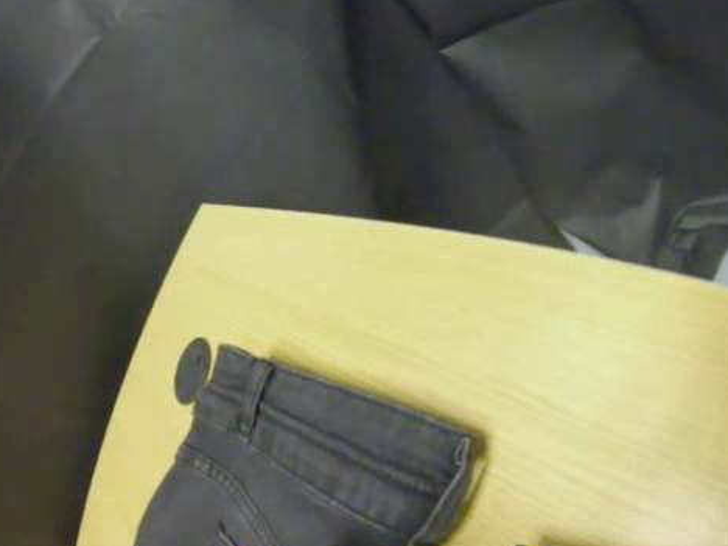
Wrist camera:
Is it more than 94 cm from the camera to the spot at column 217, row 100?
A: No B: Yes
A
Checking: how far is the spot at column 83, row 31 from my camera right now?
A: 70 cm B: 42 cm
B
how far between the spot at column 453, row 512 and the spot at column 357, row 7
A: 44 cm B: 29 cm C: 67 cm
C
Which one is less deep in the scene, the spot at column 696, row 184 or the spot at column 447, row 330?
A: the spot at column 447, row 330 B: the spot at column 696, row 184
A
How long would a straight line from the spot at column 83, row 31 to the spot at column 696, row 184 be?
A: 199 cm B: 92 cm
B
